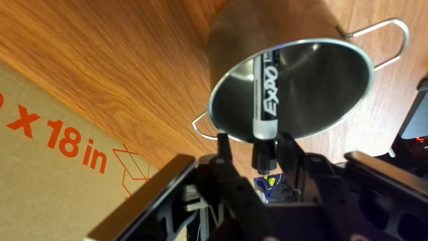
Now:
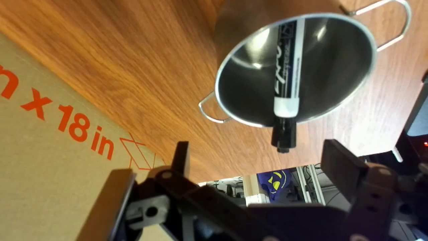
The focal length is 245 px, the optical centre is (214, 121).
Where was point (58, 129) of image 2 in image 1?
[47, 146]
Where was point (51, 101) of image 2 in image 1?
[39, 117]
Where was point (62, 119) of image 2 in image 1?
[51, 136]
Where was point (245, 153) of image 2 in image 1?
[241, 160]
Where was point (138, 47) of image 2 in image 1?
[129, 61]
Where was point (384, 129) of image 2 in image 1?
[379, 134]
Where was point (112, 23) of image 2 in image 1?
[100, 38]
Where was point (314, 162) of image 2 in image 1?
hidden
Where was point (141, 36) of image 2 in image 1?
[131, 51]
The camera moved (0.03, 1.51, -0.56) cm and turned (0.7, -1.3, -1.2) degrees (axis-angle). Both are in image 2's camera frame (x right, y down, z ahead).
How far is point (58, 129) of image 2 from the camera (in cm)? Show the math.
Same point in image 1: (47, 146)
Lens distortion: small
Corrected for the turn = (47, 146) rotated by (-0.7, 1.3, 1.2) degrees = (54, 145)
Parallax in y = 145 - 129 = 16 px
Pixels from centre = 145 - 121 = 24 px
Depth = (focal length * move down - pixels from centre * move ahead) / parallax = (245 * 1.51 - 24 * (-0.56)) / 16 = (369.95 - (-13.44)) / 16 = 383.39 / 16 = 24.0 cm
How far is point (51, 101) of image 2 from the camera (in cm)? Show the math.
Same point in image 1: (39, 117)
Lens distortion: small
Corrected for the turn = (39, 117) rotated by (-0.7, 1.3, 1.2) degrees = (47, 116)
Parallax in y = 116 - 101 = 15 px
Pixels from centre = 116 - 121 = -5 px
Depth = (focal length * move down - pixels from centre * move ahead) / parallax = (245 * 1.51 - (-5) * (-0.56)) / 15 = (369.95 - 2.8) / 15 = 367.15 / 15 = 24.5 cm
